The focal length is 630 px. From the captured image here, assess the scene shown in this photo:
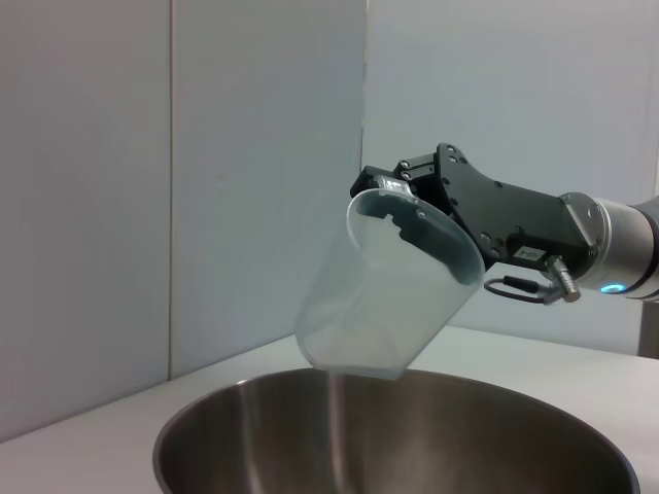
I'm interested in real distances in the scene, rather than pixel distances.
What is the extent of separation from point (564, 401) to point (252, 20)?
0.506m

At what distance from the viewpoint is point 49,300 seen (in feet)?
1.659

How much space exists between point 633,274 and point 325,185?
508 millimetres

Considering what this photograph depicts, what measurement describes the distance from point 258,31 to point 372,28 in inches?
10.19

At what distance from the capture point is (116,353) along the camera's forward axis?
56.8cm

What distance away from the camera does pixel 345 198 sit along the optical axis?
0.893 m

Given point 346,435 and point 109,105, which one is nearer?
point 346,435

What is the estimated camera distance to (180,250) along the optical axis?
62.3 cm

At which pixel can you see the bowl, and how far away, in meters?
(397, 438), 0.387 meters

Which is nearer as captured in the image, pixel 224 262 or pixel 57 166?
pixel 57 166

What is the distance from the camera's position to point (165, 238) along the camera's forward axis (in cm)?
60.4

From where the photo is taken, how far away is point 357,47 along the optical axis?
0.879 meters

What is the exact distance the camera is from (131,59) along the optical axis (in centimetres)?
54.9

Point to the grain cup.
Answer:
(386, 282)

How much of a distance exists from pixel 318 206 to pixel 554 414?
530 millimetres

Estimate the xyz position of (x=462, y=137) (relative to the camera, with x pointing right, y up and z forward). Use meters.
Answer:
(0.189, 0.152, 0.849)

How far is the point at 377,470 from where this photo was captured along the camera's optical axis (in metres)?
0.384

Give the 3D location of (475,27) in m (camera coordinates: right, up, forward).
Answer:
(0.199, 0.291, 0.826)

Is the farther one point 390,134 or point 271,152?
point 390,134
